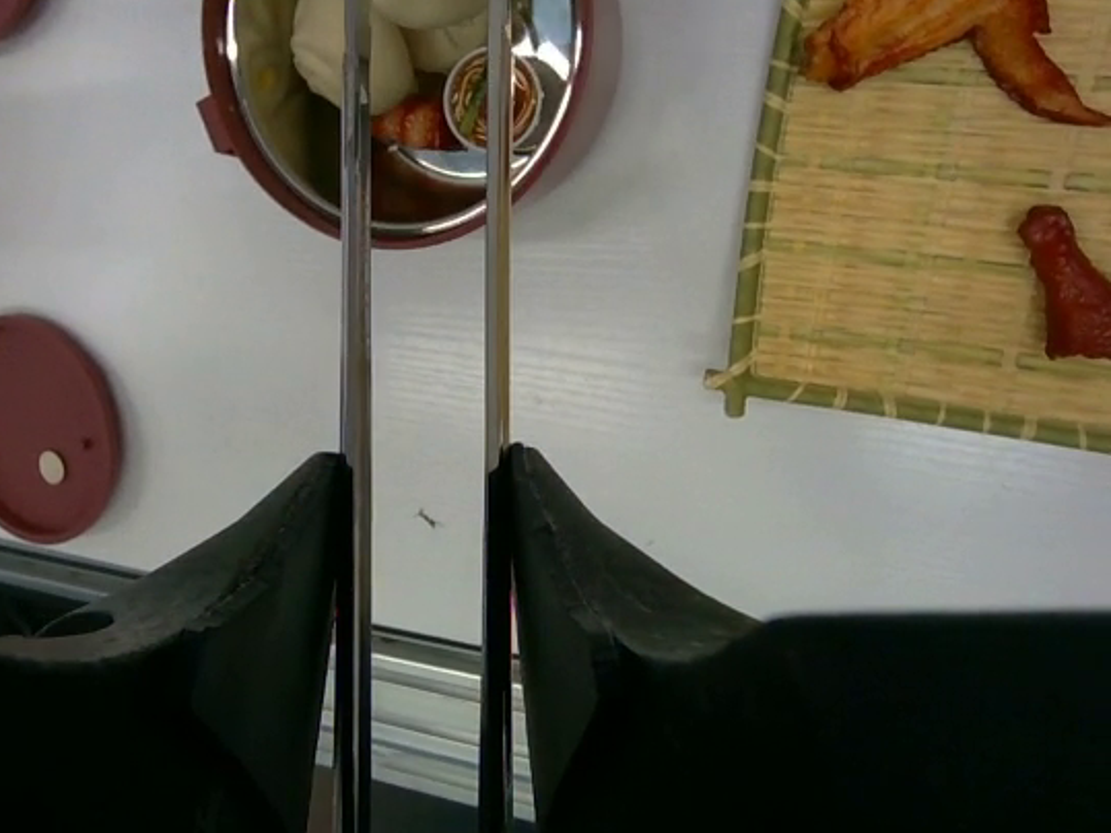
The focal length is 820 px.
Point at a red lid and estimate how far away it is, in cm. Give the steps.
Position in the image: (31, 429)
Endpoints: (4, 318), (60, 542)
Size in pixels = √((60 - 4)² + (542 - 318)²) = 231 px
Real size ≈ 14.5 cm
Depth = focal length · real size / size in pixels = 820 · 14.5 / 231 = 51.5 cm
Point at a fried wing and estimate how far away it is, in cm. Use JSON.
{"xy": [930, 5], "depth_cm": 27.4}
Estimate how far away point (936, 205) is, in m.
0.310
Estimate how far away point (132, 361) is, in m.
0.474
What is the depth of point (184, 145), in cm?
42.3
